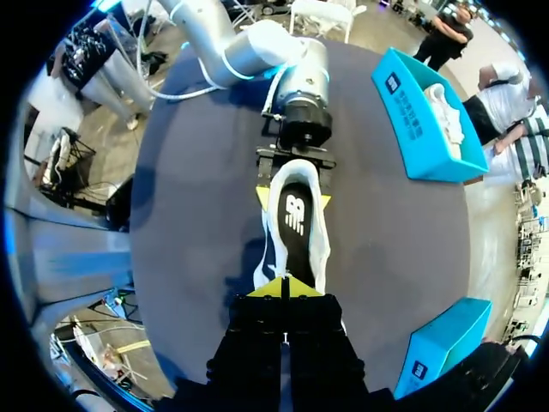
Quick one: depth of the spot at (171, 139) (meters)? In this image, the depth of the spot at (171, 139) is roughly 0.317 m.
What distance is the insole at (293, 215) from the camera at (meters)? The photo places the insole at (293, 215) at a depth of 0.253 m.
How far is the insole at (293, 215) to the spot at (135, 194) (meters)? distance from the insole at (293, 215) to the spot at (135, 194) is roughly 0.344 m
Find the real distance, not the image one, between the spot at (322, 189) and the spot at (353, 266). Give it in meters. The real-world distance between the spot at (322, 189) and the spot at (353, 266) is approximately 0.161 m.
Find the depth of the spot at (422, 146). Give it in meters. Along the camera's viewing axis, the spot at (422, 146) is 0.300 m out.
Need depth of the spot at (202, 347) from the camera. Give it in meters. The distance between the lens and the spot at (202, 347) is 0.259 m.
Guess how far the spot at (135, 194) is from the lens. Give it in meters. The distance between the lens and the spot at (135, 194) is 0.289 m.
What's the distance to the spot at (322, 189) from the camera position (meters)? In camera coordinates, the spot at (322, 189) has a depth of 0.293 m.
